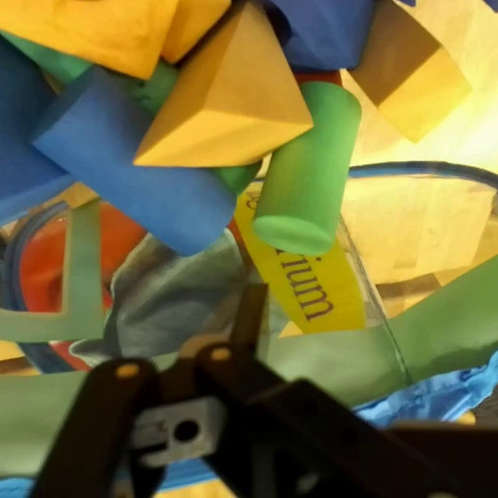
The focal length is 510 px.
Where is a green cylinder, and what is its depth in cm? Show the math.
Position in the image: (304, 184)
Endpoints: (289, 252), (325, 82)
Apparent size = sqrt((325 - 289)**2 + (252 - 82)**2) = 174 px
True size ~ 8.2 cm
Distance = focal length * true size / apparent size = 510 * 8.2 / 174 = 24.0 cm
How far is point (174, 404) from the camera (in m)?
0.108
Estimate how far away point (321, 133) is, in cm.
23.1
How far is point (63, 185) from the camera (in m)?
0.209
